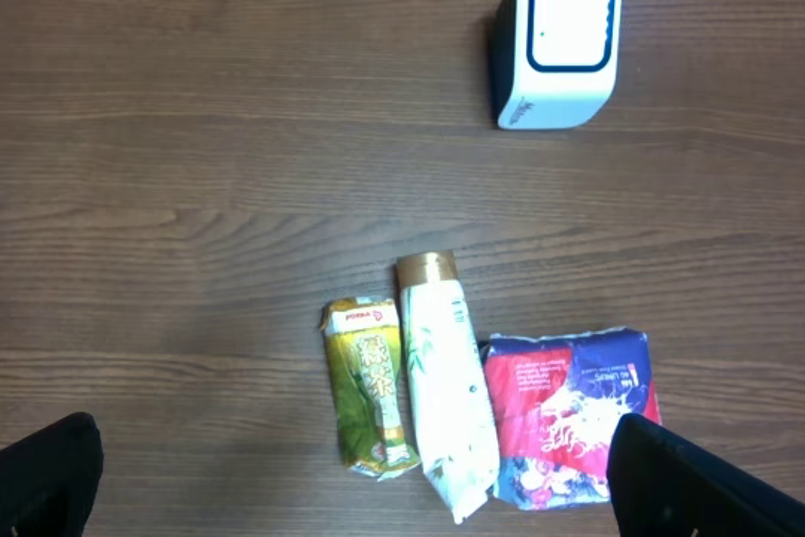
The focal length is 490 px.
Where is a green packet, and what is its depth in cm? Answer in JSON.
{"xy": [362, 325], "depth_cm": 37.1}
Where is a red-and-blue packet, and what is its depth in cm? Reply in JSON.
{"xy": [568, 381], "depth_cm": 36.1}
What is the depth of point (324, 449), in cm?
39.9
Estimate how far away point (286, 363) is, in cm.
40.7
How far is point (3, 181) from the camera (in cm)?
41.2
